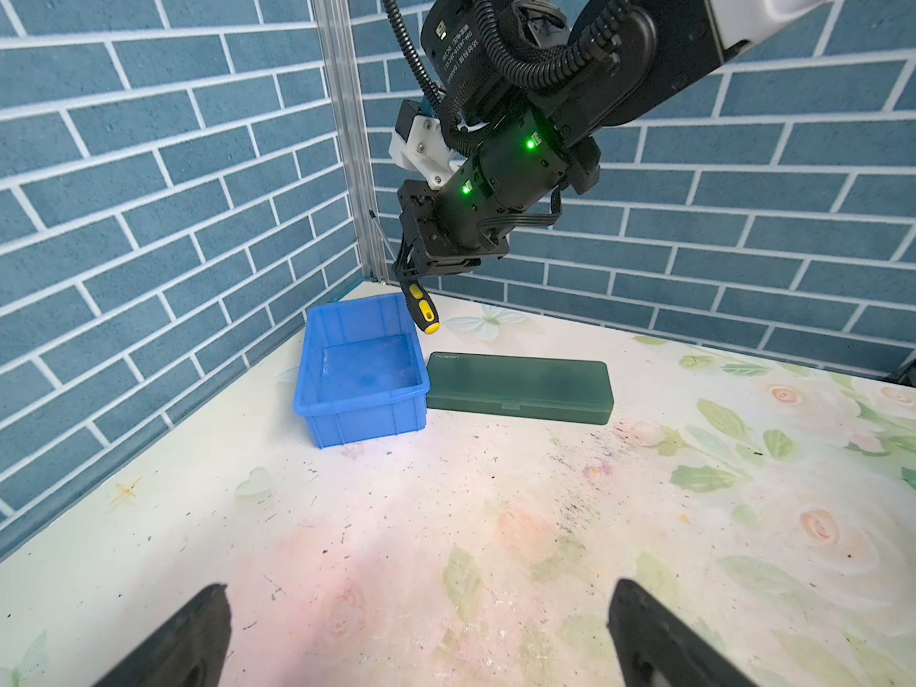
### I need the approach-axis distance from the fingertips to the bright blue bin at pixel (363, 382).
approximately 34.1cm

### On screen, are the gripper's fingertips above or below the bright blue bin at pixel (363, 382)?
below

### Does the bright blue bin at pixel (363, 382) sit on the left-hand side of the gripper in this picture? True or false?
true

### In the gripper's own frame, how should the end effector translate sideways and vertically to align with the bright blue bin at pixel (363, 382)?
left 7.0cm / down 14.9cm

